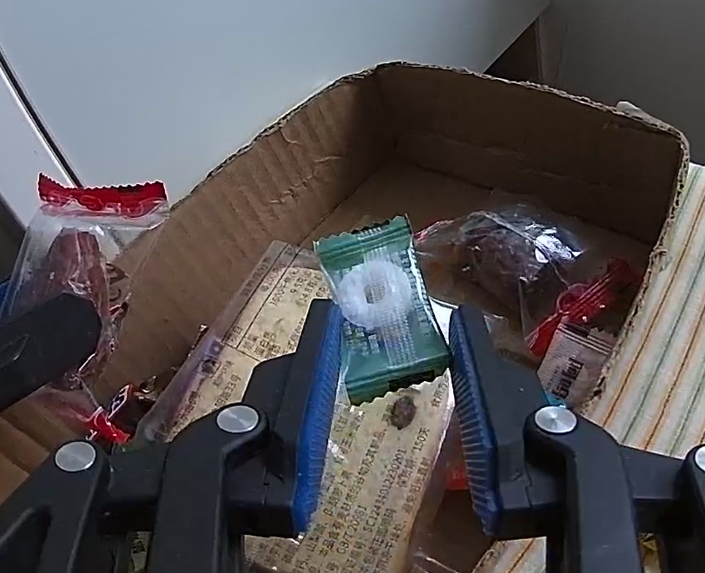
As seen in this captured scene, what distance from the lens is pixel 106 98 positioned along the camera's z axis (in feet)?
0.875

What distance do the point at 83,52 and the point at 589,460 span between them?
11.46 inches

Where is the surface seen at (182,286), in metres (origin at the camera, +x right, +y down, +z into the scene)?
(-0.074, 0.002, 0.227)

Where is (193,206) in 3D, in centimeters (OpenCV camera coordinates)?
(-6.8, -3.2, 22.0)

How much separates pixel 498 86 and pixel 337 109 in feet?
0.268

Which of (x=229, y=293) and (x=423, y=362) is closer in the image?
(x=423, y=362)

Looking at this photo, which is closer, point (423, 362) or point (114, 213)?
point (423, 362)

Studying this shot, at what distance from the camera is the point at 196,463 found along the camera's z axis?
75 mm

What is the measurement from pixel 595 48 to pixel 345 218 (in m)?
0.571

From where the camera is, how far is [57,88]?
0.794 feet

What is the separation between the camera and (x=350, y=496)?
0.142 meters

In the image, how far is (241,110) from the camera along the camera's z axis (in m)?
0.345

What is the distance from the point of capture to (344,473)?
0.146 metres

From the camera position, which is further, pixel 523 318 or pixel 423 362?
pixel 523 318

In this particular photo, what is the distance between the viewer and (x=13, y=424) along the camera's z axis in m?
0.179

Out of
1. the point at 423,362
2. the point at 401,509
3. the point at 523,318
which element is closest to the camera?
the point at 423,362

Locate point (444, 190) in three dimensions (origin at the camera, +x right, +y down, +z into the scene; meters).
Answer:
(0.046, -0.048, 0.264)

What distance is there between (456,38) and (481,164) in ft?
1.028

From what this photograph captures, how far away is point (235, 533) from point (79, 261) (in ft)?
0.316

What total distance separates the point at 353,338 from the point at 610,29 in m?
0.674

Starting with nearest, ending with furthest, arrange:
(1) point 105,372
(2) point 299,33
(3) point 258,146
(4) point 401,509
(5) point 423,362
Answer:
(5) point 423,362 < (4) point 401,509 < (1) point 105,372 < (3) point 258,146 < (2) point 299,33

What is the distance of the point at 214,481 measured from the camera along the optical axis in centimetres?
7.2

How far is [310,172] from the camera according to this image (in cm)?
25.7
